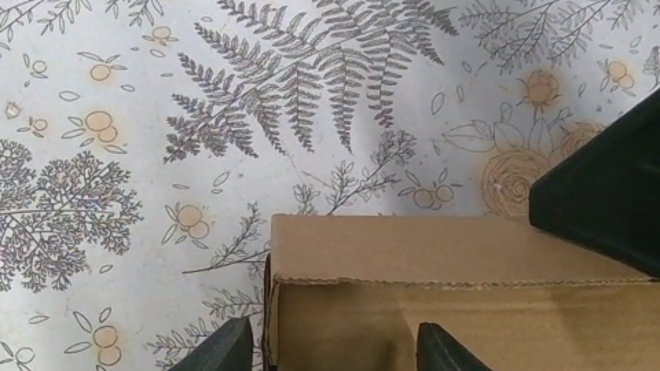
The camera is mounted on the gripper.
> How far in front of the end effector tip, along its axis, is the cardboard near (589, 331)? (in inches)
0.5 inches ahead.
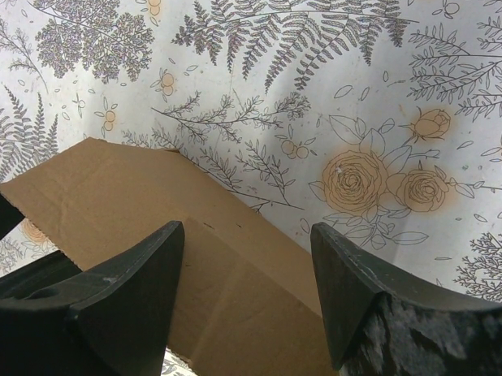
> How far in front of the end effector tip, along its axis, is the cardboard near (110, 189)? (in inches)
0.8 inches ahead.
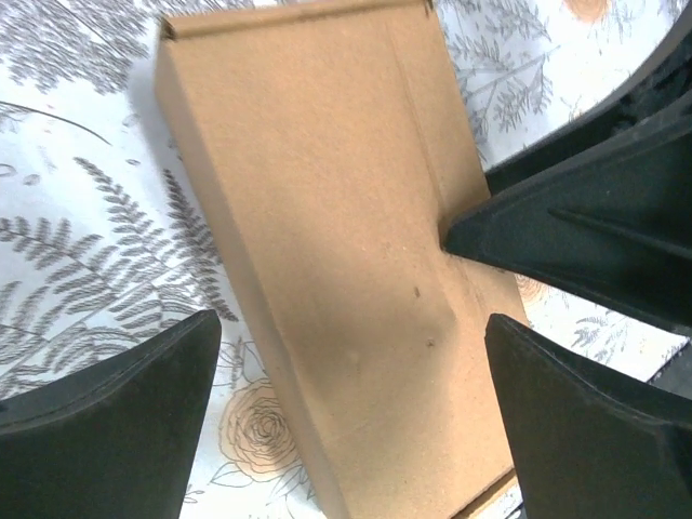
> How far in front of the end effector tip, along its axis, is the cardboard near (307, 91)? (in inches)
1.8 inches ahead.
